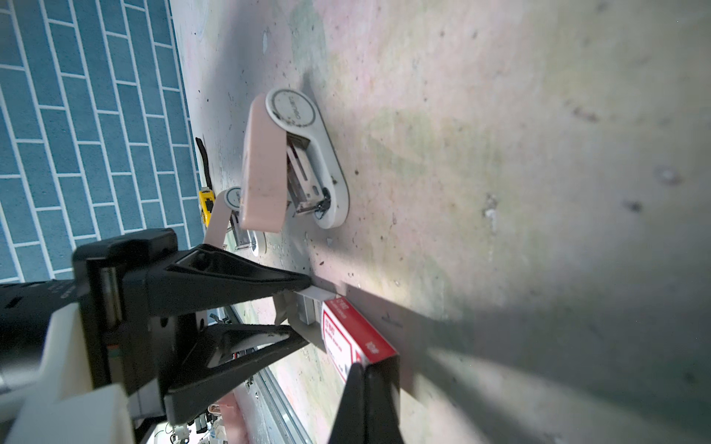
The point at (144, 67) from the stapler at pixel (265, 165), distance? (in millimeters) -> 753
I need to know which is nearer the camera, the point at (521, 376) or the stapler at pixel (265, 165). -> point at (521, 376)
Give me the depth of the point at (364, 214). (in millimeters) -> 111
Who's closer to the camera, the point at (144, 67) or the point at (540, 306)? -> point at (540, 306)
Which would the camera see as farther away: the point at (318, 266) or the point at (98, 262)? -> point at (318, 266)
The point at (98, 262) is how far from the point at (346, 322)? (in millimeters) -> 101
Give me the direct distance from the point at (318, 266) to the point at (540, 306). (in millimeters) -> 118
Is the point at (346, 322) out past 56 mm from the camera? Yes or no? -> yes
